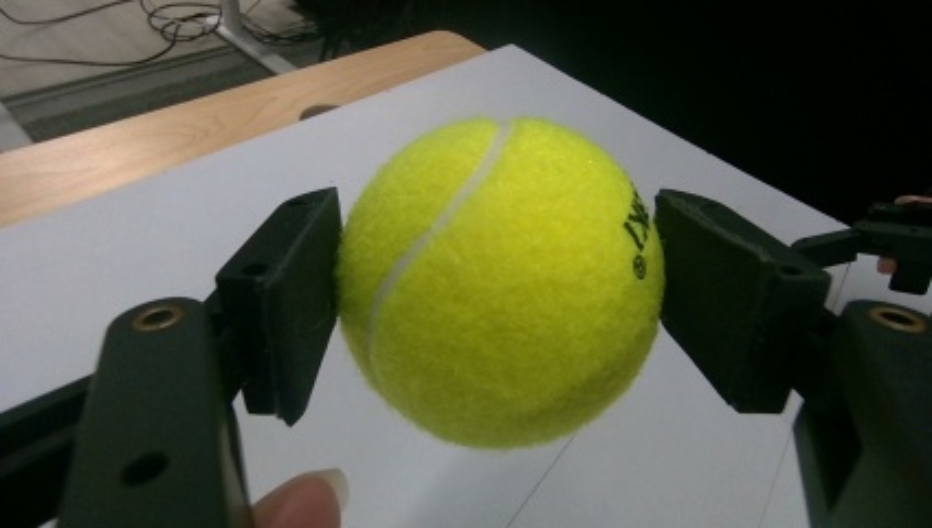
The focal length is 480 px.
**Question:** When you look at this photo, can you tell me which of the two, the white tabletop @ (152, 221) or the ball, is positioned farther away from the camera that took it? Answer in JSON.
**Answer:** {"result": "white tabletop"}

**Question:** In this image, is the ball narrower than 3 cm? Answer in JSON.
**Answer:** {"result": false}

